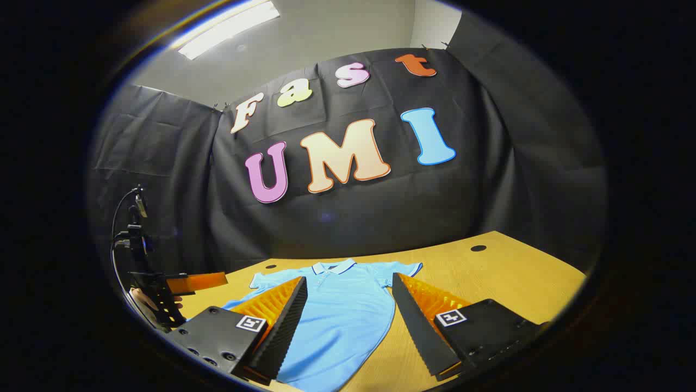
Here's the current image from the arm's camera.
### Pick the farther one: point column 299, row 128 or point column 372, row 285.
point column 299, row 128

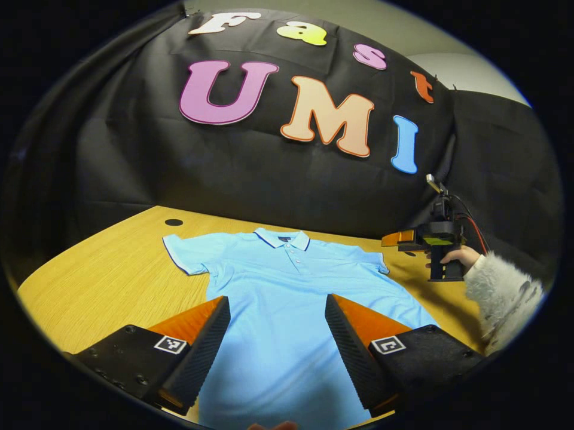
### Pick the farther one: point column 296, row 260 or point column 171, row 151.
point column 171, row 151

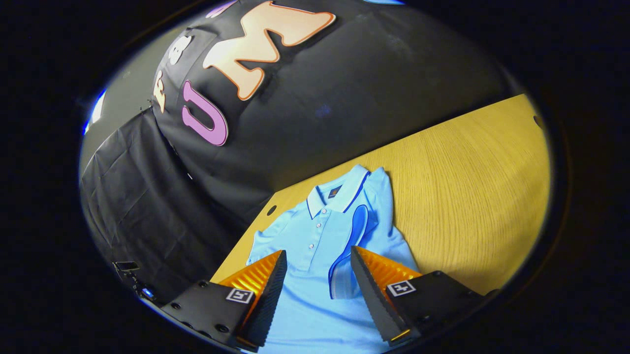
### Pick the farther one: the placket seen at column 317, row 228 or point column 349, row 130.
point column 349, row 130

